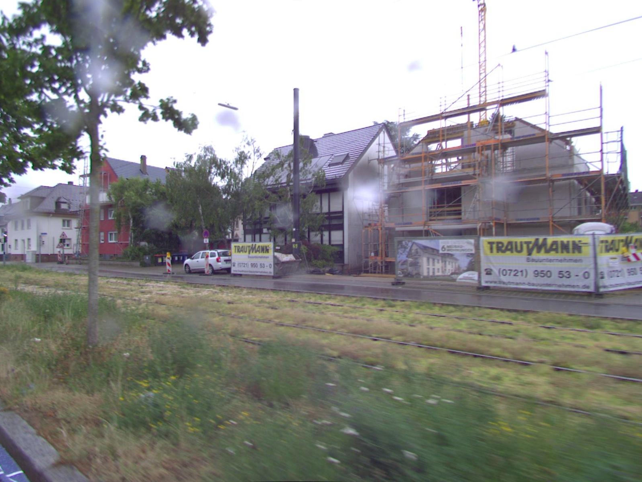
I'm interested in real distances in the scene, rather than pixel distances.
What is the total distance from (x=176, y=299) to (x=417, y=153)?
56.2 feet

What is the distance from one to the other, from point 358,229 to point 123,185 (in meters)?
26.2

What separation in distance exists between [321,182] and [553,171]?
1313cm

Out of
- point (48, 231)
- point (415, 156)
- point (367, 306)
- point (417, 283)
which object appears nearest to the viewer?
point (367, 306)

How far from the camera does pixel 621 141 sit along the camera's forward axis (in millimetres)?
20174

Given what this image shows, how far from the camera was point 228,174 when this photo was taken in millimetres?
28149

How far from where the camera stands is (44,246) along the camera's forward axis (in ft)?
178

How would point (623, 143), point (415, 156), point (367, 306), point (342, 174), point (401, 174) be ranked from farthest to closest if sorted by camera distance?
point (342, 174)
point (401, 174)
point (415, 156)
point (623, 143)
point (367, 306)

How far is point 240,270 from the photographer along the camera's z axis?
22929 millimetres

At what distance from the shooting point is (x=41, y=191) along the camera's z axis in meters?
57.7

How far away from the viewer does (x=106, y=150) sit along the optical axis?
15.2ft

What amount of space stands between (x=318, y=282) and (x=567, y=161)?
14.0m

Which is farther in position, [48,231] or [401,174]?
[48,231]

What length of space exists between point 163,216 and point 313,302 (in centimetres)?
2988

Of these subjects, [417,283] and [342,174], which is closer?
[417,283]

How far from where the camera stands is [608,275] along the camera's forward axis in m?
13.1

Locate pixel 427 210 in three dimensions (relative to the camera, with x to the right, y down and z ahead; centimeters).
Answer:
(666, -185, 2554)

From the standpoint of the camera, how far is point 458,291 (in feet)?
49.0

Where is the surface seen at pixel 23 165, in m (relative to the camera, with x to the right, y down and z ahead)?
(-6.78, -1.66, 8.74)

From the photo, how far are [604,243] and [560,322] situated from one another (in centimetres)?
645

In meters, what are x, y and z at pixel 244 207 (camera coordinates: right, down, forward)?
(-5.73, -2.47, 29.57)

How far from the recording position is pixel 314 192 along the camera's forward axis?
3065cm
